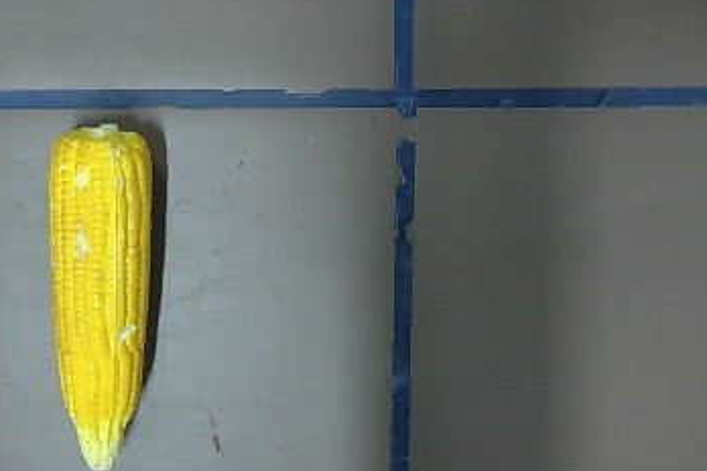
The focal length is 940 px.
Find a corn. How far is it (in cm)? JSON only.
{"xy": [100, 173], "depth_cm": 46.6}
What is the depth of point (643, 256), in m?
0.51
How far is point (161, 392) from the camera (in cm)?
53.3
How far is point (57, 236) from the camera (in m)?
0.48
